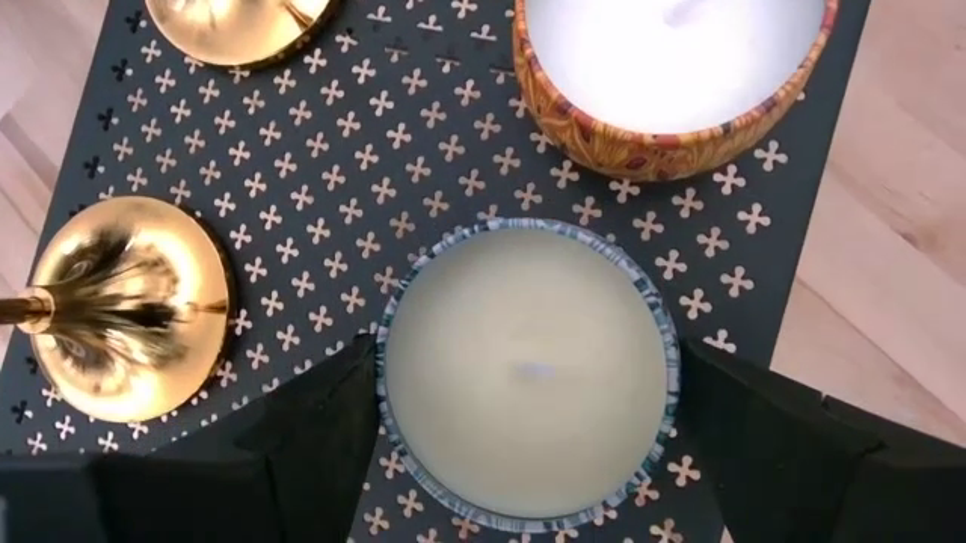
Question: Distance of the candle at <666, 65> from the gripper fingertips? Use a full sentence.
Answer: The candle at <666, 65> is located 6.6 cm from the end effector's fingertips.

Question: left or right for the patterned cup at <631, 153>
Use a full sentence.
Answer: For alignment with the patterned cup at <631, 153>, the direction of travel is right.

